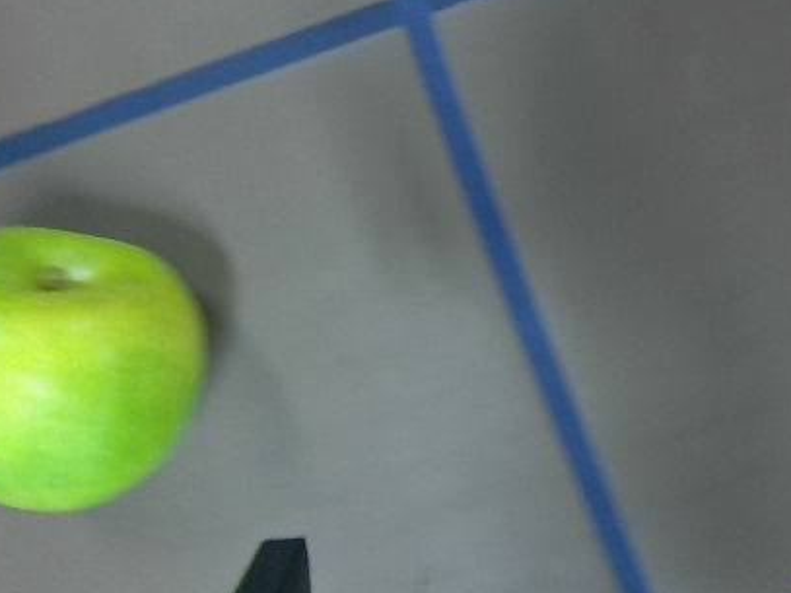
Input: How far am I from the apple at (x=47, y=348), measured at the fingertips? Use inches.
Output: 6.8
